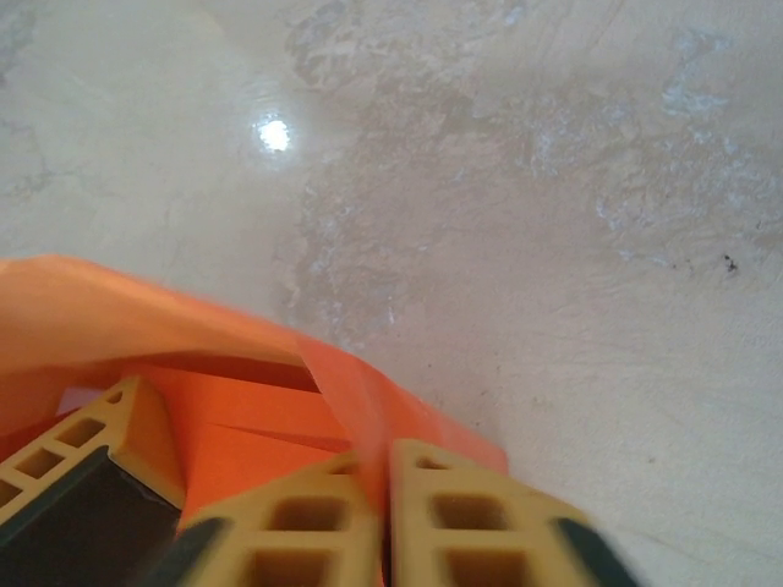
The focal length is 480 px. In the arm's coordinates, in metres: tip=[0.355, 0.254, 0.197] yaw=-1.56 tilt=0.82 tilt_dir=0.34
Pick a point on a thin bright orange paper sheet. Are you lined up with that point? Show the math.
Thin bright orange paper sheet: pixel (126, 329)
Where the gripper would land if lowered straight down: (505, 446)
Gap right in the image ≈ -0.077 m
Gap up in the image ≈ 0.033 m
Image right, in the arm's axes = (cos(yaw), sin(yaw)) = (cos(-1.56), sin(-1.56)) = (0.011, -1.000)
Image up, in the arm's axes = (-sin(yaw), cos(yaw)) = (1.000, 0.011)
Move = gap right × image right + gap up × image up = -0.077 × (0.011, -1.000) + 0.033 × (1.000, 0.011) = (0.032, 0.077) m
Goal = tip + move = (0.355, 0.254) + (0.032, 0.077) = (0.387, 0.331) m
Distance to move = √(0.032² + 0.077²) = 0.083 m
Lined up (within 0.02 m)? 0.083 ≥ 0.02, so no
